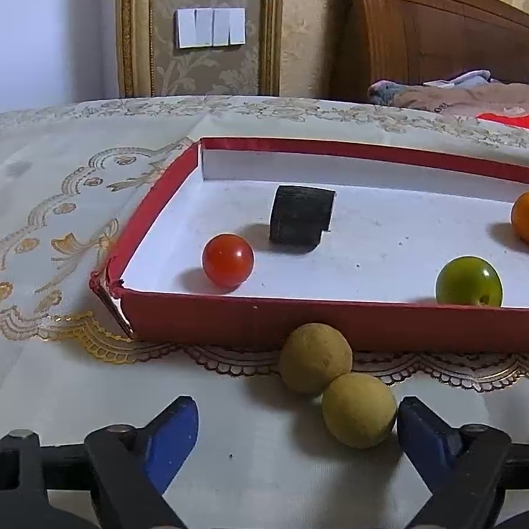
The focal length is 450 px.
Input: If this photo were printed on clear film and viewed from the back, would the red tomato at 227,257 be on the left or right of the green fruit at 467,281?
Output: Right
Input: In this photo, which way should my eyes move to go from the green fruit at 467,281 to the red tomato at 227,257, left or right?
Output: Left
